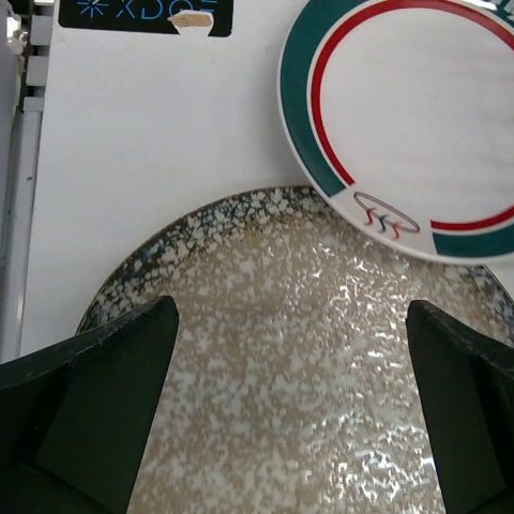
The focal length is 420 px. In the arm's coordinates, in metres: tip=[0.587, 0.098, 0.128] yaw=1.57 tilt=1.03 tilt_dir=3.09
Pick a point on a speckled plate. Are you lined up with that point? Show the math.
Speckled plate: at (289, 412)
Where the gripper would land if lowered vertically: (284, 314)
Gap right in the picture: about 0.004 m
Gap up in the picture: about -0.057 m
Picture right, in the arm's axes = (cos(yaw), sin(yaw)) = (cos(1.57), sin(1.57)) = (0.001, 1.000)
Picture up, in the arm's axes = (-sin(yaw), cos(yaw)) = (-1.000, 0.001)
Move = gap right * picture right + gap up * picture up = 0.004 * (0.001, 1.000) + (-0.057) * (-1.000, 0.001) = (0.057, 0.004) m
Goal = tip + move = (0.587, 0.098) + (0.057, 0.004) = (0.644, 0.102) m
Distance to move = sqrt(0.057^2 + 0.004^2) = 0.057 m
Lined up (within 0.02 m)? 0.057 >= 0.02, so no
